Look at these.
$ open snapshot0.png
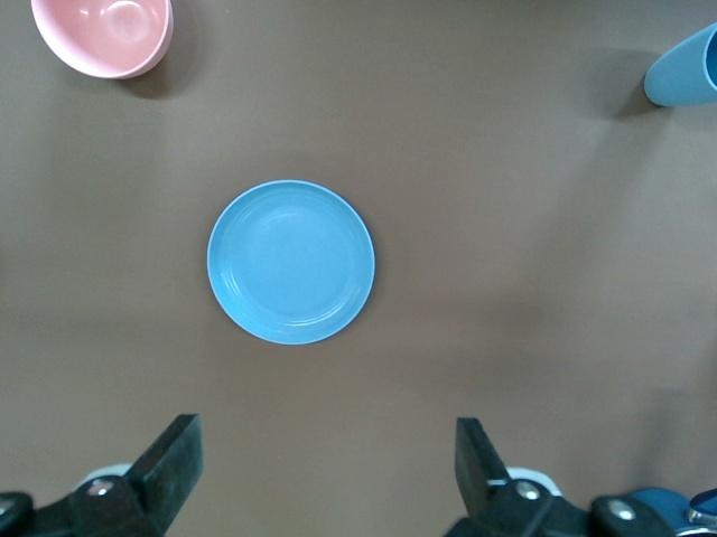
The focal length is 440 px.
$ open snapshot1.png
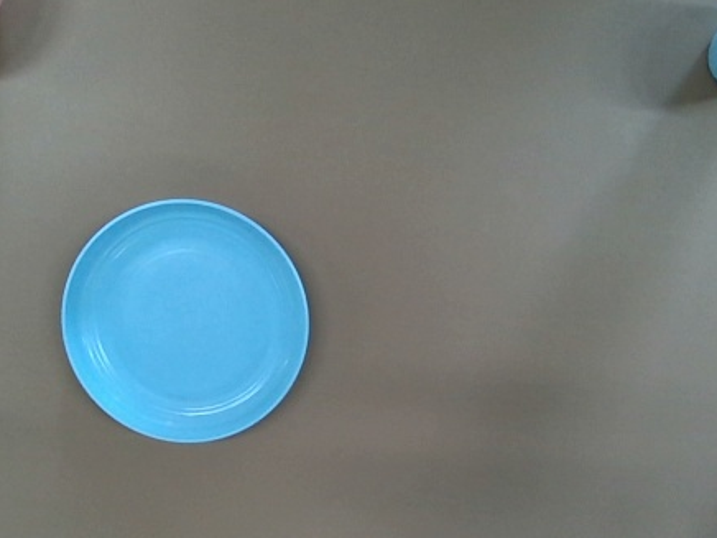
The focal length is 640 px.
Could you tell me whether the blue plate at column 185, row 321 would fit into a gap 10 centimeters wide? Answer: no
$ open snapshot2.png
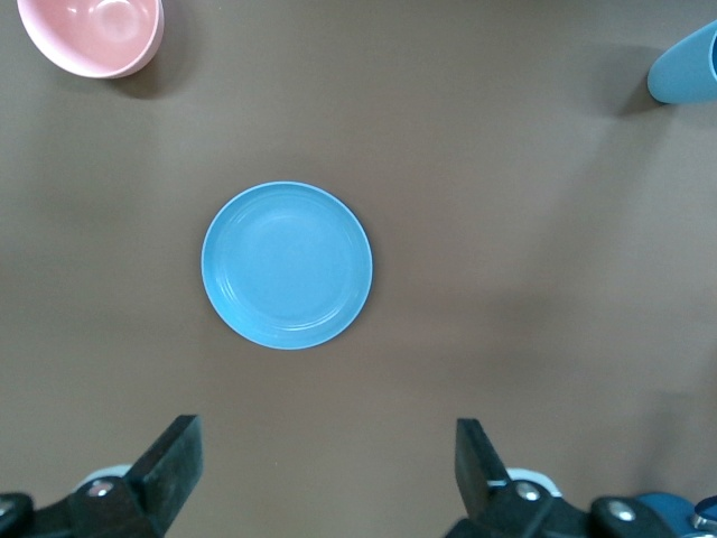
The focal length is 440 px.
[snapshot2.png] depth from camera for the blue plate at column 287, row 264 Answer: 52.7 centimeters
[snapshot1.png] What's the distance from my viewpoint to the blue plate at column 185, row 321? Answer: 53.5 centimeters
